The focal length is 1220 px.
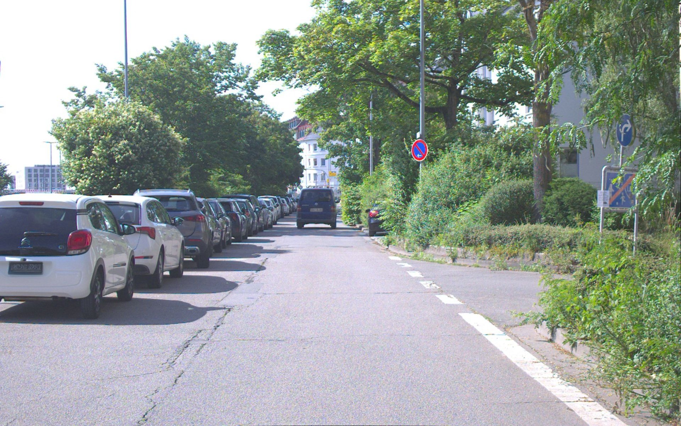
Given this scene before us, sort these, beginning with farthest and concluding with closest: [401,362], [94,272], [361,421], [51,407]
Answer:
1. [94,272]
2. [401,362]
3. [51,407]
4. [361,421]

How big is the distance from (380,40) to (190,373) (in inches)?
1173

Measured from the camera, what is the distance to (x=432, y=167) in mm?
33548

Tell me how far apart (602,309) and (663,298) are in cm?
136

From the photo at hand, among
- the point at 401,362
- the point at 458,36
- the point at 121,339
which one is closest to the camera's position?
the point at 401,362

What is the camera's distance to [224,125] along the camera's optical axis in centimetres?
5477

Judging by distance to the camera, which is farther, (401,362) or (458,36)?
(458,36)

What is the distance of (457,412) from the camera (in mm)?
8584

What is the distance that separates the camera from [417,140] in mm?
34508

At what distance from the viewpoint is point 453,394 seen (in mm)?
9255

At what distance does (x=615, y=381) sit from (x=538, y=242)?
51.6 ft

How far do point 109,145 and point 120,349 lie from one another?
21.7m

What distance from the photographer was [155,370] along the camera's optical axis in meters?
10.5

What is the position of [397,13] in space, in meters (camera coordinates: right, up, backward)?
(1.79, 5.87, -36.85)

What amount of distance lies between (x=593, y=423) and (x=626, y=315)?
179 cm

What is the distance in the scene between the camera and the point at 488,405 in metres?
8.88

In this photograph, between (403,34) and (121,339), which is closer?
(121,339)

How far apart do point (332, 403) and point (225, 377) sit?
5.05 feet

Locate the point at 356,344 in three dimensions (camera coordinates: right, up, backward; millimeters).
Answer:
(184, -1380, -12473)

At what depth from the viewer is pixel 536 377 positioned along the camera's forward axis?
10.1 metres

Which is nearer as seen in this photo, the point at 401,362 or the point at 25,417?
the point at 25,417

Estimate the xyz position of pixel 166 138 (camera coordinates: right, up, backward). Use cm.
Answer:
(-471, 192, -3336)

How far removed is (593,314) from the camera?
11344 millimetres
